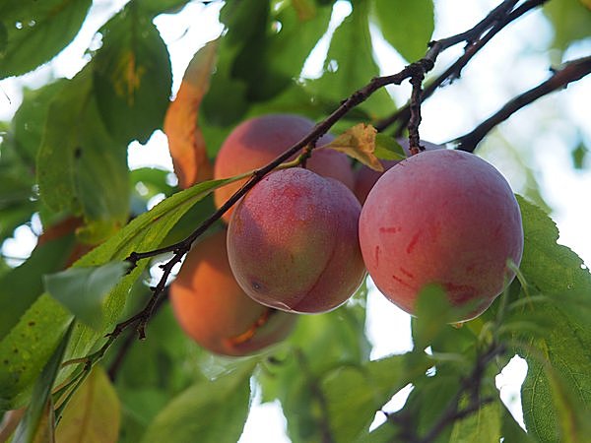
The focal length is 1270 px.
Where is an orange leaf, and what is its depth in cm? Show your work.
Pixel: (188, 119)
Edge pixels: (182, 186), (198, 50)
Span in pixels = sqrt((198 - 182)**2 + (186 - 50)**2) = 137 px
Real span ~ 5.4 cm
Distance = focal length * real span / span in pixels = 1270 * 5.4 / 137 = 50.1 cm
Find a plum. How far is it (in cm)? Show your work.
Pixel: (442, 230)
Edge pixels: (360, 219), (521, 242)
Span in pixels = sqrt((521 - 360)**2 + (242 - 219)**2) = 163 px
Real span ~ 4.5 cm
Distance = focal length * real span / span in pixels = 1270 * 4.5 / 163 = 35.1 cm
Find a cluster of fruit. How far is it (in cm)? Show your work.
Pixel: (342, 236)
Edge pixels: (182, 266), (516, 207)
Span in pixels = sqrt((516 - 182)**2 + (266 - 207)**2) = 339 px
Real span ~ 10.1 cm
Distance = focal length * real span / span in pixels = 1270 * 10.1 / 339 = 37.8 cm
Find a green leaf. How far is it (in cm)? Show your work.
Pixel: (125, 246)
Edge pixels: (66, 354), (208, 181)
Span in pixels = sqrt((208 - 66)**2 + (354 - 181)**2) = 224 px
Real span ~ 7.0 cm
Distance = focal length * real span / span in pixels = 1270 * 7.0 / 224 = 39.7 cm
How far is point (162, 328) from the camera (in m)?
0.623
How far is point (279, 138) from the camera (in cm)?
46.4
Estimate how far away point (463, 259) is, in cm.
34.7
